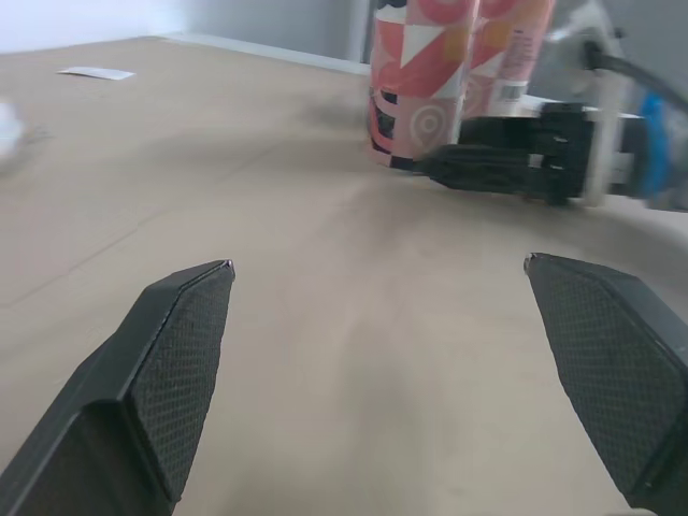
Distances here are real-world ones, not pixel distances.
measured distance point (381, 66) to point (442, 363) - 21.4 cm
point (446, 95) z-depth - 28.1 cm
lens-to-point (299, 398) distance - 14.4 cm
further back: point (557, 176) or point (413, 435) - point (557, 176)
depth reading for point (453, 106) - 28.6 cm
lens-to-point (442, 363) distance - 16.4 cm
